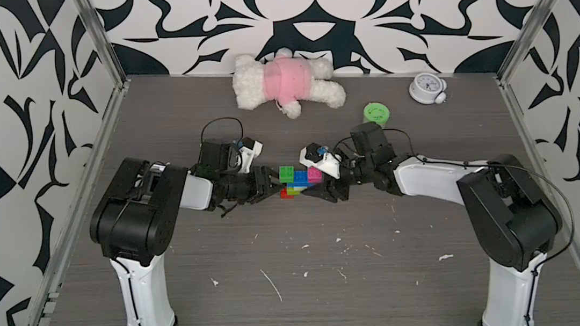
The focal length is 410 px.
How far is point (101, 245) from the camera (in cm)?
53.2
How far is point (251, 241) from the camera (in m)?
0.907
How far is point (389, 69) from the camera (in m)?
1.268
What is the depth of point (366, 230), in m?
0.928
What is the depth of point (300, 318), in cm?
81.6
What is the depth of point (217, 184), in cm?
79.4
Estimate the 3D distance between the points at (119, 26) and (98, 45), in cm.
8.7
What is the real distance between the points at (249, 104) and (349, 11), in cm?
37.3
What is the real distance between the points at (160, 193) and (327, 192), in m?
0.393
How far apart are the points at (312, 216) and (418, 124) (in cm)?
42.1
